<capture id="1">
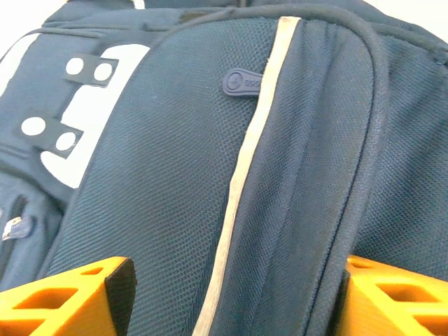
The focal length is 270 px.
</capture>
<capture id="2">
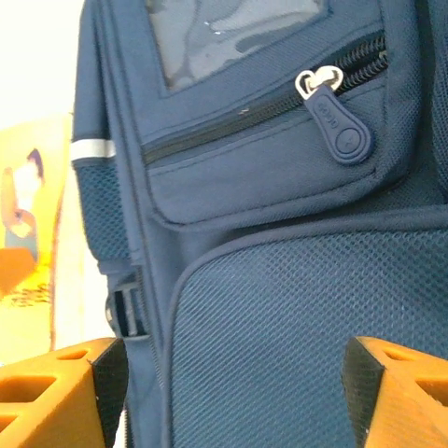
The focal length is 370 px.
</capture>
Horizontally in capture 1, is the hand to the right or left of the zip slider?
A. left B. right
B.
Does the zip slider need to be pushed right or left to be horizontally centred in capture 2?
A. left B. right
A.
